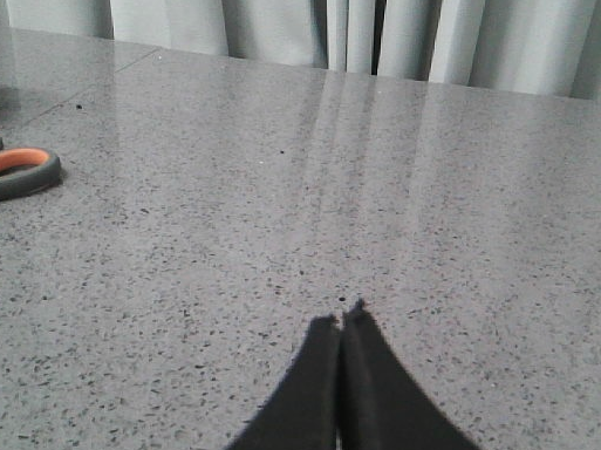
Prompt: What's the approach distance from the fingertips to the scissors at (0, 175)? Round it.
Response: 9 inches

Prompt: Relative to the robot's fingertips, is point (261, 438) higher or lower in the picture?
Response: Lower

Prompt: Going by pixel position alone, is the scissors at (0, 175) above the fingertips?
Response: Yes

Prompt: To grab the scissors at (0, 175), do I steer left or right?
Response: Left

